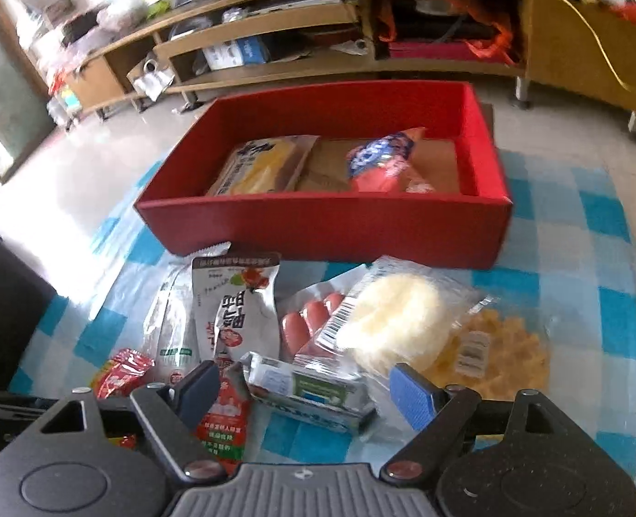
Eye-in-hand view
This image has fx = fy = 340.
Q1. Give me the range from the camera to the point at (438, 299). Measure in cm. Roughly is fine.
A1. Around 17cm.

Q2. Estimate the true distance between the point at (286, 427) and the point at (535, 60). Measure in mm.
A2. Around 878mm.

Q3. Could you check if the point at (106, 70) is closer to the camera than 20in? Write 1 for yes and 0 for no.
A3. 0

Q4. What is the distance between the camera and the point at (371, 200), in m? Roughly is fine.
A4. Around 0.21m.

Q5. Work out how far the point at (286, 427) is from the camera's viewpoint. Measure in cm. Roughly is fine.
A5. Around 20cm.

